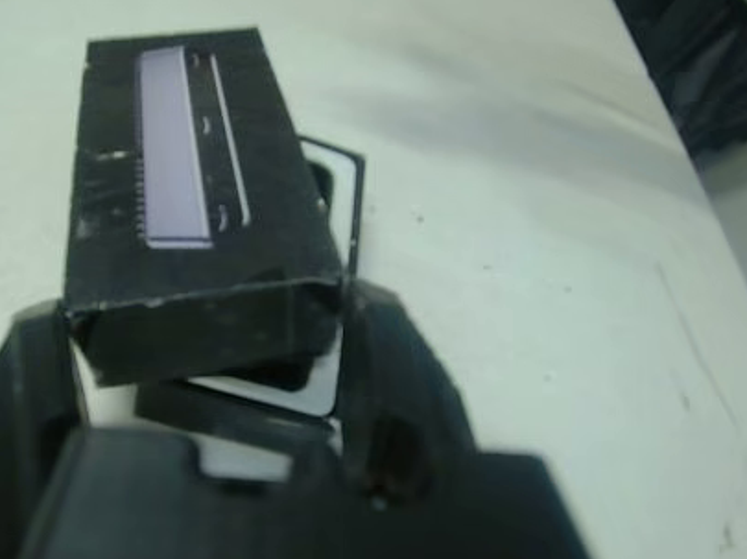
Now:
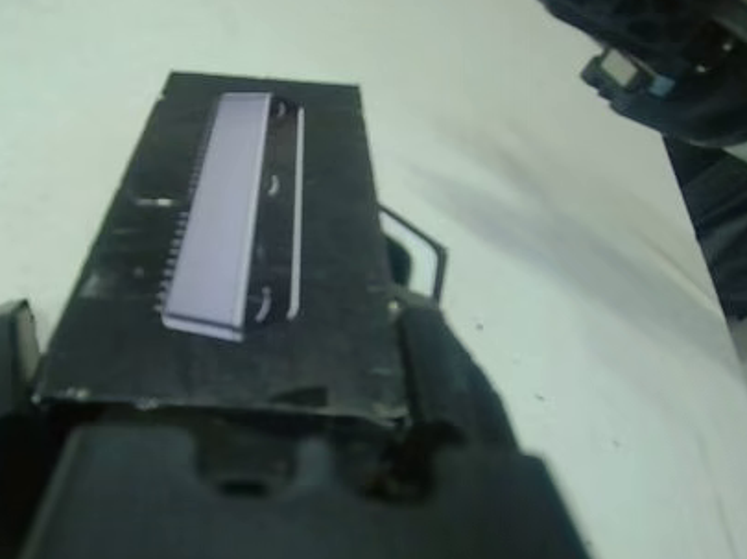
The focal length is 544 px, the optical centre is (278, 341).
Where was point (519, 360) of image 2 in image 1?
[461, 239]
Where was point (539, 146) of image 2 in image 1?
[462, 31]
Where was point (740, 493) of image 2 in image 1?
[705, 306]
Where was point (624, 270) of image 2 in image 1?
[566, 129]
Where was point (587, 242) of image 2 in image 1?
[523, 112]
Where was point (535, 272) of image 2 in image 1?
[470, 155]
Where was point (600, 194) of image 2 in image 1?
[534, 61]
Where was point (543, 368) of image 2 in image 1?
[486, 240]
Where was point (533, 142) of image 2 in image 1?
[456, 29]
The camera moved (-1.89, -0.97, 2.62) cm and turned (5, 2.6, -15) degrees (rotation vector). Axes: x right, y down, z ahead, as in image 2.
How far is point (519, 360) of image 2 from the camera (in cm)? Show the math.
Match in image 1: (461, 239)
Lens distortion: small
Corrected for the turn = (461, 239) rotated by (-5, -2.6, 15) degrees = (446, 334)
Disparity in x = 446 − 519 = -73 px
Pixels from centre = 446 − 278 = 168 px
Depth = (focal length × move right − pixels from centre × move ahead) / disparity = (544 × (-1.89) − 168 × 2.62) / (-73) = (-1028.16 − 440.16) / (-73) = -1468.32 / (-73) = 20.1 cm
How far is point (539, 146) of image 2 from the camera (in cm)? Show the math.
Match in image 1: (462, 31)
Lens distortion: small
Corrected for the turn = (462, 31) rotated by (-5, -2.6, 15) degrees = (492, 146)
Disparity in x = 492 − 539 = -47 px
Pixels from centre = 492 − 278 = 214 px
Depth = (focal length × move right − pixels from centre × move ahead) / disparity = (544 × (-1.89) − 214 × 2.62) / (-47) = (-1028.16 − 560.68) / (-47) = -1588.84 / (-47) = 33.8 cm
